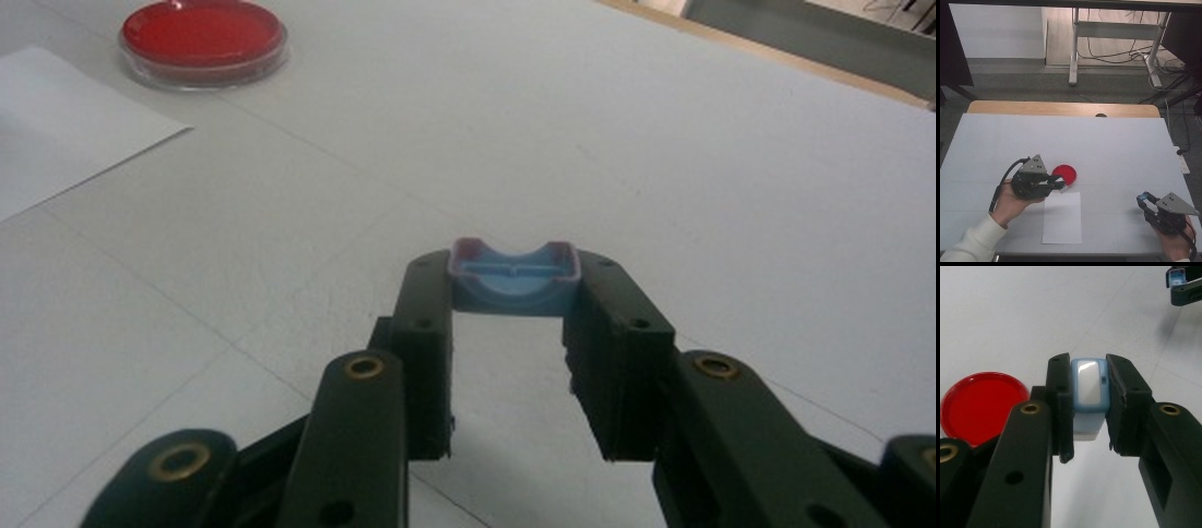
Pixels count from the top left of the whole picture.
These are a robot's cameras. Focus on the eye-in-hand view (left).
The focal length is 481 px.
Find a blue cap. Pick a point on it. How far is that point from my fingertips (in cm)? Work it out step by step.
Where the fingertips would meet: at (504, 300), depth ≈ 11.2 cm
Blue cap: at (511, 276), depth ≈ 8.1 cm
Forward = object depth − fingertip depth = 8.1 − 11.2 = -3.1 cm
Right of the fingertips ≈ -0.1 cm
Down from the fingertips ≈ -0.6 cm
Distance = √(forward² + right² + down²) = √((-3.1)² + (-0.1)² + (-0.6)²) = 3.2 cm
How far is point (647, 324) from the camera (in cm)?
7.1
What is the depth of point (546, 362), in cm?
15.7
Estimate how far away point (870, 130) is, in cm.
29.8
